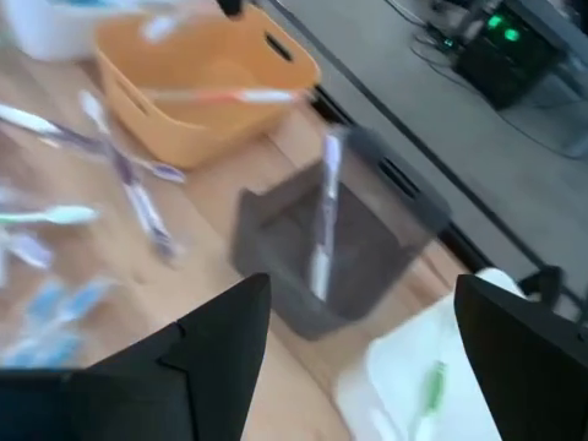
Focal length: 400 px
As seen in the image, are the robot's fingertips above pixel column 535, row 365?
yes

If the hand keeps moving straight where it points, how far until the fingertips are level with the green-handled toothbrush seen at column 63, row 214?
~195 mm

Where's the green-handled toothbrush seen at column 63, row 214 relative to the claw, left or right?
left

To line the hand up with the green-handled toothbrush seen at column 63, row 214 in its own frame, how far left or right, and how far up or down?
left 216 mm / down 48 mm

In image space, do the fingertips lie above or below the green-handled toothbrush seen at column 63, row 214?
below

